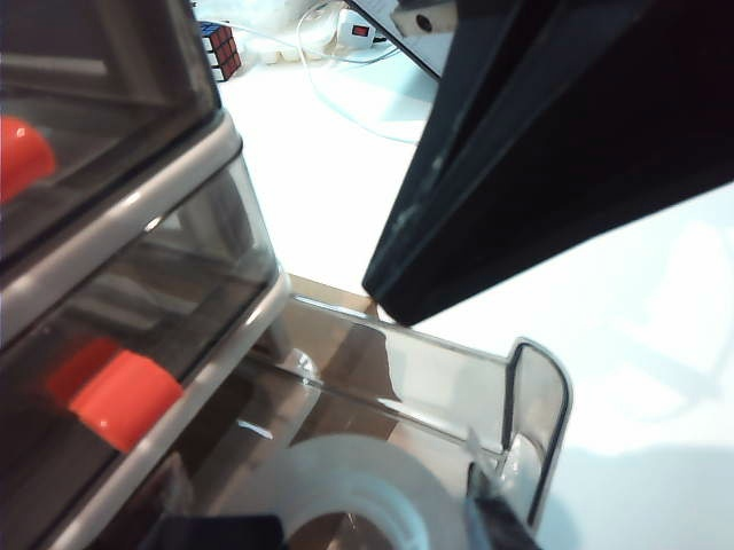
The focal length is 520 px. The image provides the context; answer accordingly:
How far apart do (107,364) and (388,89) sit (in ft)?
1.788

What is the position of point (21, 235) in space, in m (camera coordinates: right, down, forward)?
(-0.062, -0.007, 0.091)

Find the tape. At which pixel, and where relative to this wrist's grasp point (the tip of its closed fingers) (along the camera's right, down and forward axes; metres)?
(344, 487), offset (0.003, 0.004, 0.009)

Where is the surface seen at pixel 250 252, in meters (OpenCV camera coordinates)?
(-0.036, -0.007, 0.147)

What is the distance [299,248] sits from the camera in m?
0.406

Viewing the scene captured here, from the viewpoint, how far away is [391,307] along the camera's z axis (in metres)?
0.089

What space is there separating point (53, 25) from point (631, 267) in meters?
0.334

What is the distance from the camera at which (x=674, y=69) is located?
0.076 meters

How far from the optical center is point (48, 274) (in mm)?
93

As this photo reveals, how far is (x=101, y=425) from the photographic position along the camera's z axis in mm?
101

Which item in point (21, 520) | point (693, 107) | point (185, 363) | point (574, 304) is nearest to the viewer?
point (693, 107)

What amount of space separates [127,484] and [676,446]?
0.242 meters

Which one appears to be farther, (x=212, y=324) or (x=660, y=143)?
(x=212, y=324)

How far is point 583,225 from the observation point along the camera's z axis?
88 mm

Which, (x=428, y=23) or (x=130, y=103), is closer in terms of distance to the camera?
(x=130, y=103)

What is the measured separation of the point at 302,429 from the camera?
185 millimetres

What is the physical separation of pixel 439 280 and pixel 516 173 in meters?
0.021

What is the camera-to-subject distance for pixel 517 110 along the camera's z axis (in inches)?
3.11
